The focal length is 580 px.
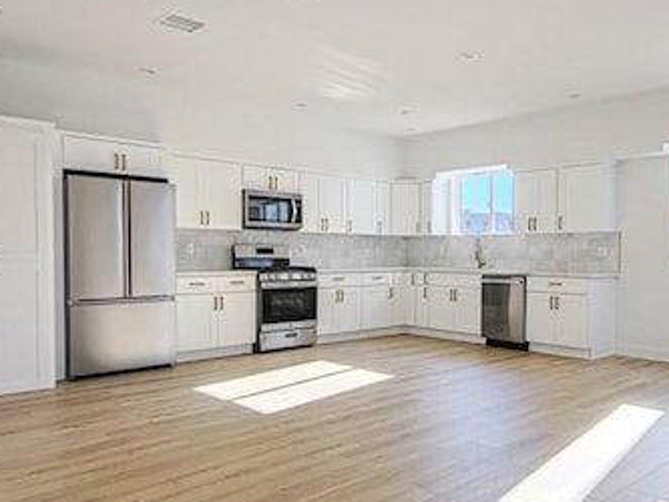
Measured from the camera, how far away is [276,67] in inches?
216

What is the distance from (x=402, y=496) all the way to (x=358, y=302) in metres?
5.02

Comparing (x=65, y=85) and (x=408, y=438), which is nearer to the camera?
(x=408, y=438)

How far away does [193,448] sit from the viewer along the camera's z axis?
3.62 meters

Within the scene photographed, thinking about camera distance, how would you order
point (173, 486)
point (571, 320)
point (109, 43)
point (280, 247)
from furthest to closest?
point (280, 247)
point (571, 320)
point (109, 43)
point (173, 486)

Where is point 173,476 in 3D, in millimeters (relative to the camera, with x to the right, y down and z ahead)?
(-835, 1208, 3190)

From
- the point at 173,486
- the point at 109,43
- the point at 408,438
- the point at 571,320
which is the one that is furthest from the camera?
the point at 571,320

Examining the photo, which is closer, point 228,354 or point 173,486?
point 173,486

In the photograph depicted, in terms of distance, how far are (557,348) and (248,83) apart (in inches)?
179

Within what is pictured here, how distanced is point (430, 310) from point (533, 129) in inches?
110

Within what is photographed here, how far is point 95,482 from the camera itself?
317 cm

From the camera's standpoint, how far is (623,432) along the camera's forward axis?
142 inches

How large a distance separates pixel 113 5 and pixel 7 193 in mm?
1854

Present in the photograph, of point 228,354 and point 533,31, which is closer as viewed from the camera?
point 533,31

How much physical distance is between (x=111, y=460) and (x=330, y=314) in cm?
426

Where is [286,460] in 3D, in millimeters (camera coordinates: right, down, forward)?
(-258, 1208, 3354)

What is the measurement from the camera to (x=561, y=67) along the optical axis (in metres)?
5.12

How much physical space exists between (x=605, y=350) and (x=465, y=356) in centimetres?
162

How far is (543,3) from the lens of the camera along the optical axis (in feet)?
12.4

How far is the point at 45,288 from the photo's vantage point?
525 centimetres

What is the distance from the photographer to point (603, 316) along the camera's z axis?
624 cm

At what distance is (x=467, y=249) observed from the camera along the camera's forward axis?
26.9ft

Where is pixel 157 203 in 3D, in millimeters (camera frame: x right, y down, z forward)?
(-1717, -465, 5994)
